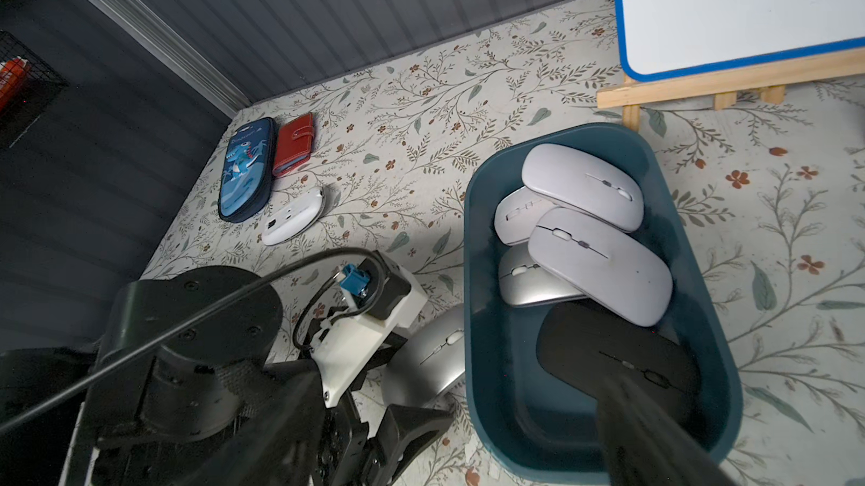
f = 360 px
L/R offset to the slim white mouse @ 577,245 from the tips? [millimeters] 91 mm to the right
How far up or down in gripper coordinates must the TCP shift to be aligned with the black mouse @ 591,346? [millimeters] 140 mm down
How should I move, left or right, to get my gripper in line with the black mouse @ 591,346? Right
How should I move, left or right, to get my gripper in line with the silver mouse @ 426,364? Left
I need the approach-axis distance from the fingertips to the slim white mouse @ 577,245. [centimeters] ~18.2 cm
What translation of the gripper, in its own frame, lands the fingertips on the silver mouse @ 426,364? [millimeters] 32 mm to the left, 170 mm down, 147 mm forward
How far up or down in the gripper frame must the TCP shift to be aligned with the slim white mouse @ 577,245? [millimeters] 81 mm down
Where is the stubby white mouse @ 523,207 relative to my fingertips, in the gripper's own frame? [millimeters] 57 mm to the right, 86 mm down, 250 mm forward
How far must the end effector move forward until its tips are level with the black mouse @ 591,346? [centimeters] ~13.9 cm
